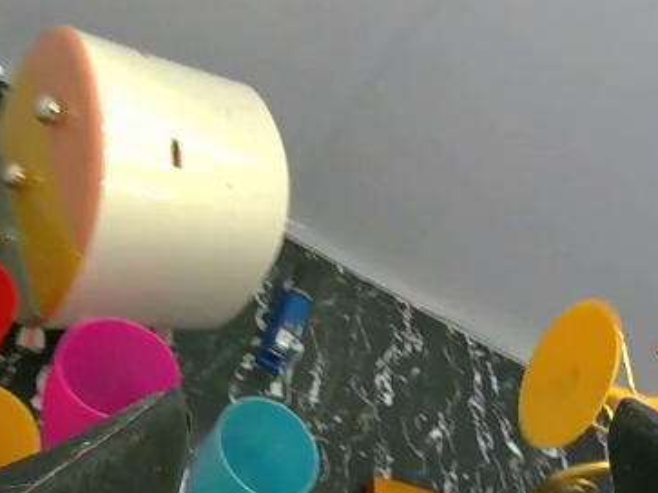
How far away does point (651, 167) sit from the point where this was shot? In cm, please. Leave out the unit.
89.3
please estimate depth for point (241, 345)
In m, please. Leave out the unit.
0.797
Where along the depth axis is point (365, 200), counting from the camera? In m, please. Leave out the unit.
0.964
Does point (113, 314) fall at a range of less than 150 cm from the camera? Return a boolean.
True
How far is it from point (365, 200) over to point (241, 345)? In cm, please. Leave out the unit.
28.0
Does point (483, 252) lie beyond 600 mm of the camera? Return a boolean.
True
